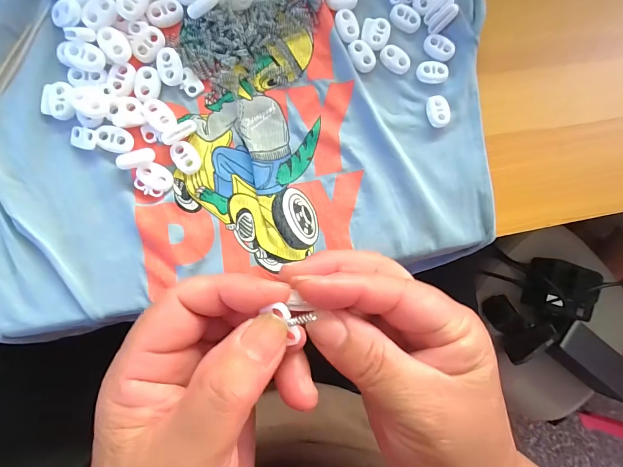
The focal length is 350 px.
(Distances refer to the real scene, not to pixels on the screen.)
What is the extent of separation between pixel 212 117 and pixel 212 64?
0.033m

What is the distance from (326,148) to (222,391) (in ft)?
0.551

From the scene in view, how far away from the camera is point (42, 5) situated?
212mm

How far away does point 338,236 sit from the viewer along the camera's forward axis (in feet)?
0.759

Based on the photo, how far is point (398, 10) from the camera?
243 millimetres

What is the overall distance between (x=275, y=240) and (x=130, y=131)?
111mm

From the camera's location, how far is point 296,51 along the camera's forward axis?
0.236 meters

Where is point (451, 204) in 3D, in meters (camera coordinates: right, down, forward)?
(0.099, -0.021, 0.245)

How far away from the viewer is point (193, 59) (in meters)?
0.222

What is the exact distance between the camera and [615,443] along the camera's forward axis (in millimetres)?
859

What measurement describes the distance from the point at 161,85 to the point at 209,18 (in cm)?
5.3

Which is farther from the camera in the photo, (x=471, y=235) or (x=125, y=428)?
(x=471, y=235)

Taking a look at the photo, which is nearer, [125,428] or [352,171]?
[125,428]

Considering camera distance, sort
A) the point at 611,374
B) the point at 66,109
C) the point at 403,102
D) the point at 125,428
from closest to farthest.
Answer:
the point at 125,428 → the point at 66,109 → the point at 403,102 → the point at 611,374

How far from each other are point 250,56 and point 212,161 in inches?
2.93

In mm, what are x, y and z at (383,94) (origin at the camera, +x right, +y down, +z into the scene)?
(51, -97, 243)

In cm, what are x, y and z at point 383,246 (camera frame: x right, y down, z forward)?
(4.9, 0.9, 23.6)

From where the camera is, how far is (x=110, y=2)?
0.682 ft

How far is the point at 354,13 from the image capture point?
244mm

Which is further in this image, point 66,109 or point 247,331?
point 66,109

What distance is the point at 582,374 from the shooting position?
19.05 inches

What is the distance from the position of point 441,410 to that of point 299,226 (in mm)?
132

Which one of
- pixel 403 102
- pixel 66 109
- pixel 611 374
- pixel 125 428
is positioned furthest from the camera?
pixel 611 374
